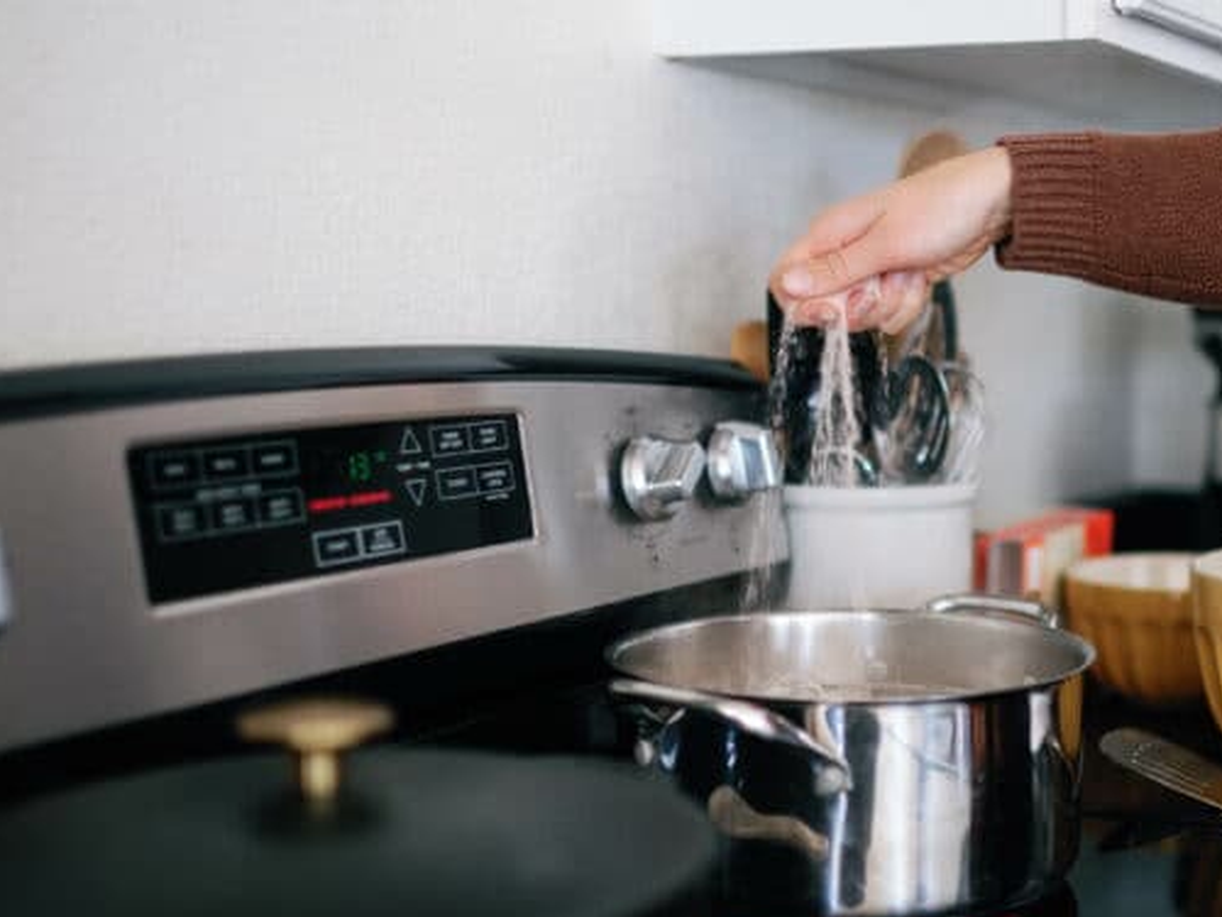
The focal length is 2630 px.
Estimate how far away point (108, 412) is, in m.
1.19
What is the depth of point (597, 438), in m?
1.46
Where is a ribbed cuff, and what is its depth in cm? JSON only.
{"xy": [1052, 204], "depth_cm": 154.2}
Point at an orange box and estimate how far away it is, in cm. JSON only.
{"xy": [1039, 551], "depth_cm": 188.1}
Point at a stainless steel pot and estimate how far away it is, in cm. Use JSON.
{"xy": [866, 759], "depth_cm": 125.5}
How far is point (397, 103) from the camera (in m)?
1.46
